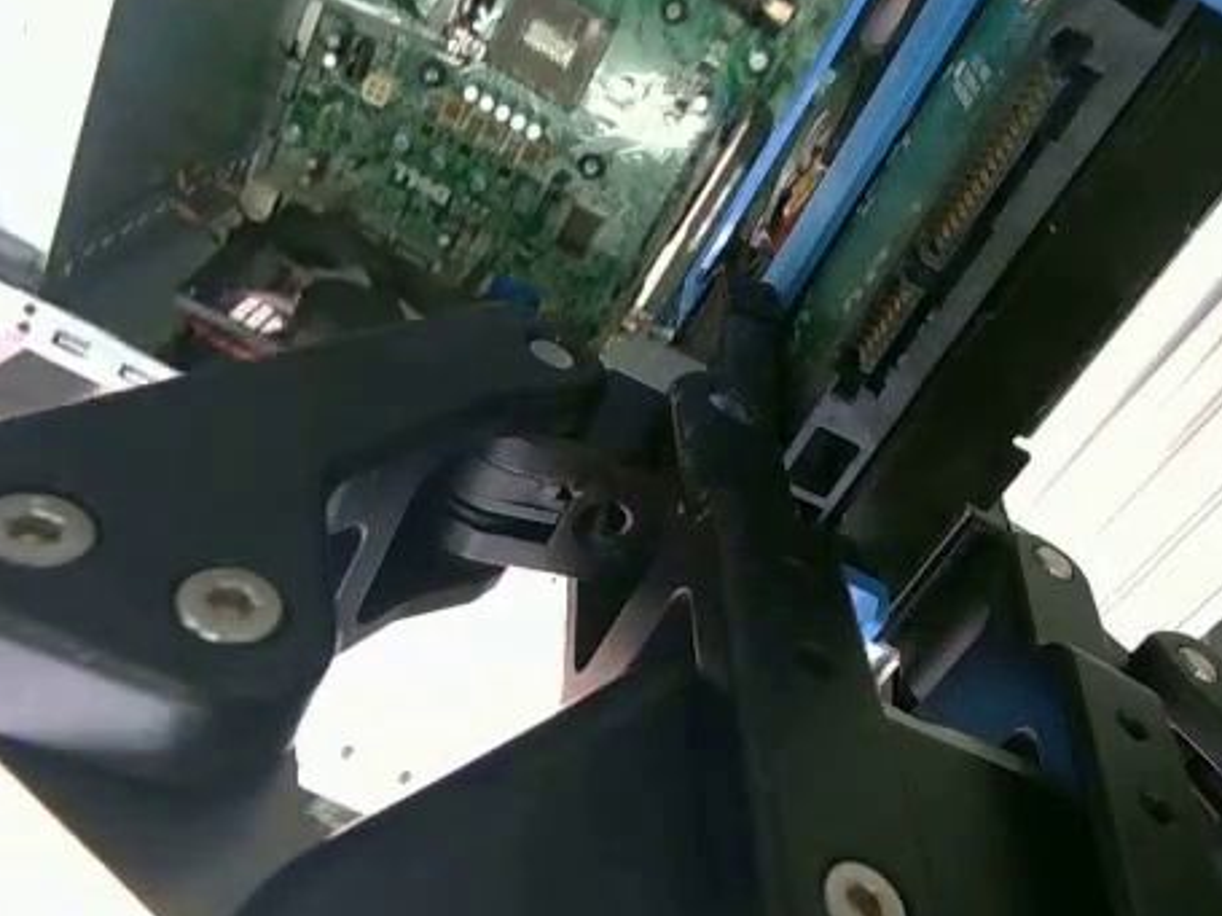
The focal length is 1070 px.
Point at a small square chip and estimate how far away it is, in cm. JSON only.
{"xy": [551, 44], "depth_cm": 43.2}
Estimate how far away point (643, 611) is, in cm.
10.0
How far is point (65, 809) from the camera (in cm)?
6.1
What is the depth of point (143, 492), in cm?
7.1
